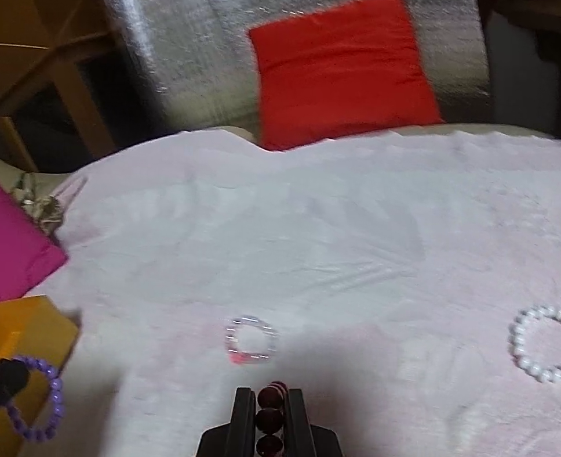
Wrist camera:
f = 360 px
From the camera's viewpoint, the closer of pixel column 274, row 211 and pixel column 352, row 427 is pixel column 352, row 427.
Of pixel column 336, row 126 and pixel column 316, row 237, the camera is farther from pixel column 336, row 126.
The distance between the camera and pixel column 279, row 270 comes out to 340 mm.
By my estimate, pixel column 434, row 195 is 380 mm from the camera.
